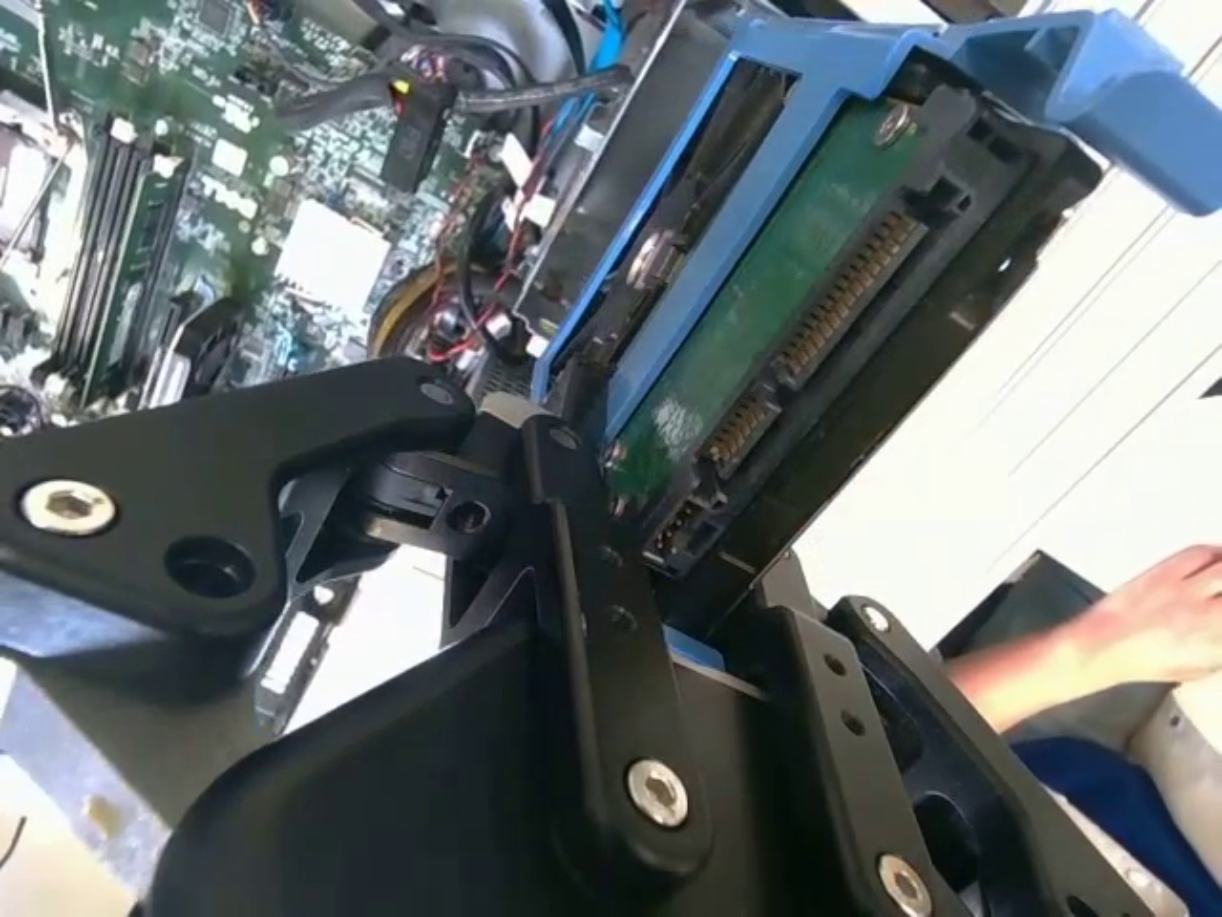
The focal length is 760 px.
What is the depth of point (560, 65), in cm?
35.3
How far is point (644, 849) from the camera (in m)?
0.06
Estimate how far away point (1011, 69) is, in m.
0.09
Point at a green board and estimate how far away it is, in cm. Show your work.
Pixel: (850, 172)
Edges: (626, 497), (872, 140)
Size in the image = sqrt((872 - 626)^2 + (497 - 140)^2) = 434 px
True size ≈ 6.2 cm
Depth = focal length * true size / size in the image = 760 * 6.2 / 434 = 10.9 cm
